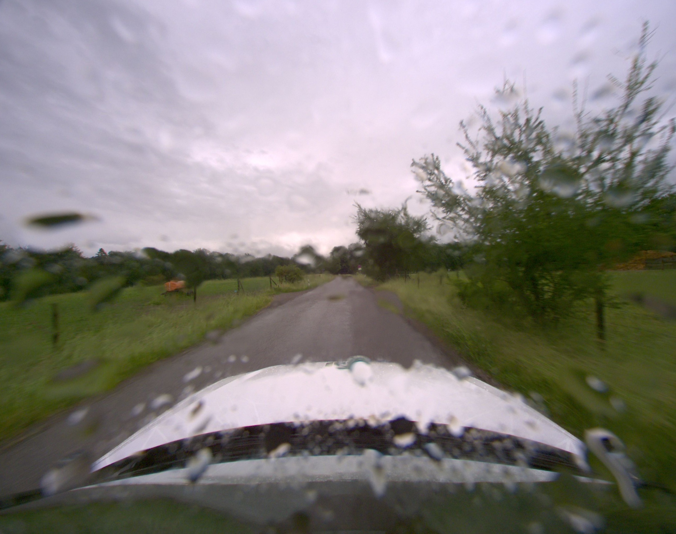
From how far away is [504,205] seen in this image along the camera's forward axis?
494 cm

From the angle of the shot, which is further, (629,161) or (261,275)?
(261,275)

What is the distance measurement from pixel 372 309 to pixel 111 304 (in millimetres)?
21050

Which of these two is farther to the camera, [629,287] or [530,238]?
[629,287]

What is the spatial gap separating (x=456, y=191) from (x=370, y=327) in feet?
13.3

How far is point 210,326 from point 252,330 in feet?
5.58

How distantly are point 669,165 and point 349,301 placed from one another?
9.54 meters

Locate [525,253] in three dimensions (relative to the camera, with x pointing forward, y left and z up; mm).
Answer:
(4530, -3282, 208)

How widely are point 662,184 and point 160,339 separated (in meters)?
10.7

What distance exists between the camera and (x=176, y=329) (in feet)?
22.0

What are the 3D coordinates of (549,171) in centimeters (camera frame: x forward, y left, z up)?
(382, -312, 140)

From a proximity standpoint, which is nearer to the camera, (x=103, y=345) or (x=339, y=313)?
(x=103, y=345)

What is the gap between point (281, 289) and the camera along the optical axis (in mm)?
21020

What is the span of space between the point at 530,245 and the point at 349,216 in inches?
903

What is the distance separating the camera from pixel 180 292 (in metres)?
20.0

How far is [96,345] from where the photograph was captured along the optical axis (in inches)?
215

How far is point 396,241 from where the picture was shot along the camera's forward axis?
73.9 ft

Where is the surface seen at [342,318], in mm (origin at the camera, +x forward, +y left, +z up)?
(7499, -3, -1550)

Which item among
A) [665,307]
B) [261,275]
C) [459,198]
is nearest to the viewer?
[459,198]

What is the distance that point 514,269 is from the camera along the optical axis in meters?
4.66

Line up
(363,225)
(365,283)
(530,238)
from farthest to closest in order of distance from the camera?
(365,283), (363,225), (530,238)

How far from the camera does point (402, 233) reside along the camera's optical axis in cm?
2200

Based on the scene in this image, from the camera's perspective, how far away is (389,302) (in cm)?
1126
